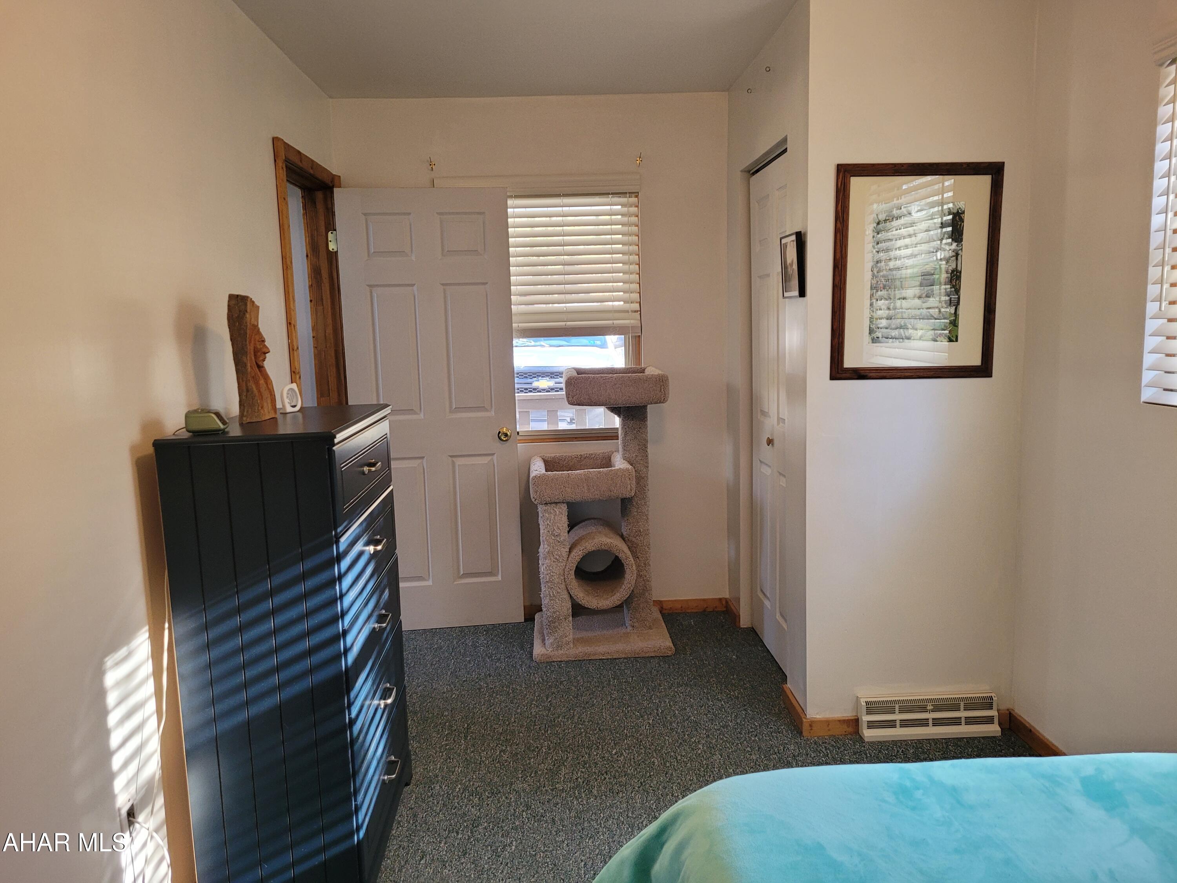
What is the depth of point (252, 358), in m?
2.213
